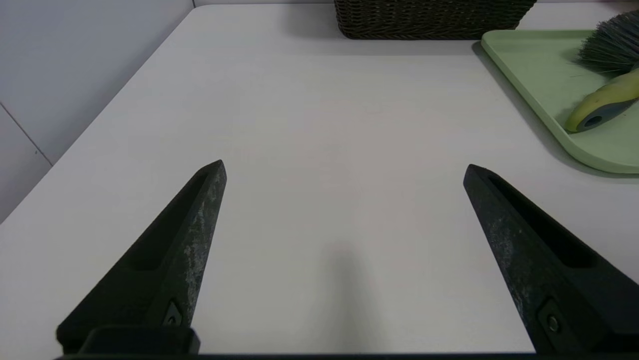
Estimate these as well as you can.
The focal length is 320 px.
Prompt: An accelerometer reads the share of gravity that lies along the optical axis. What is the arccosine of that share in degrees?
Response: about 45 deg

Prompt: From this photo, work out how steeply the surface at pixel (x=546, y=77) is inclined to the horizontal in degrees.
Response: about 1 deg

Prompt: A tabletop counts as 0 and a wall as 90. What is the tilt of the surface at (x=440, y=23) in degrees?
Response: about 71 deg

